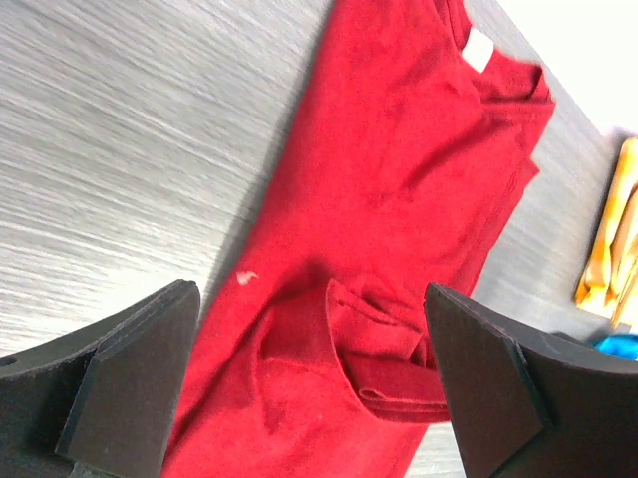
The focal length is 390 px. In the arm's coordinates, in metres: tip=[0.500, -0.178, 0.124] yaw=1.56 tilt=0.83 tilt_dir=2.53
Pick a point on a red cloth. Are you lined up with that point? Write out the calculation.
Red cloth: pixel (406, 168)
Going straight down, the gripper lands at: (221, 239)
Gap right in the image ≈ 0.136 m
Gap up in the image ≈ 0.039 m
Image right, in the arm's axes = (cos(yaw), sin(yaw)) = (cos(1.56), sin(1.56)) = (0.011, 1.000)
Image up, in the arm's axes = (-sin(yaw), cos(yaw)) = (-1.000, 0.011)
Move = gap right · image right + gap up · image up = 0.136 · (0.011, 1.000) + 0.039 · (-1.000, 0.011) = (-0.038, 0.136) m
Goal = tip + move = (0.500, -0.178) + (-0.038, 0.136) = (0.462, -0.042) m
Length of the move = √((-0.038)² + 0.136²) = 0.141 m
Lined up (within 0.02 m)? 0.141 ≥ 0.02, so no
